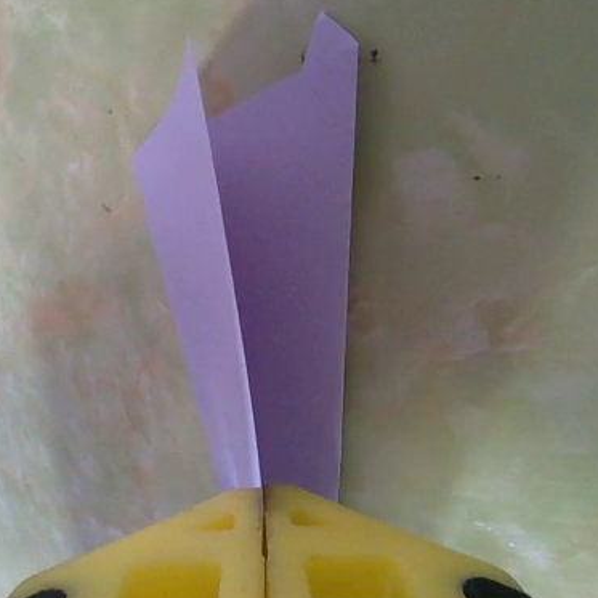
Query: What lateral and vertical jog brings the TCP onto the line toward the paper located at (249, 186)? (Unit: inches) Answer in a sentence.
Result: Move 0.1 in to the left and 1.2 in up to align with the paper located at (249, 186).
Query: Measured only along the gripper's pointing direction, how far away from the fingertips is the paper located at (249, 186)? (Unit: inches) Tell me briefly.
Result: 2.5 in or so.
